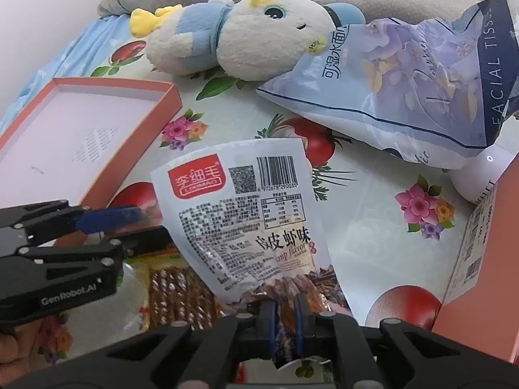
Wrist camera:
For the white snack bag seen at (x=245, y=220) to get to the white bottle, it must be dragged across the image to the right.
The pink box seen at (x=490, y=260) reaches the white snack bag seen at (x=245, y=220) after moving, by the camera's directions, 14.2 cm to the left, 2.3 cm up and 0.7 cm forward.
The way the pink box seen at (x=490, y=260) must go, vertically in the frame, to land at the white bottle is up.
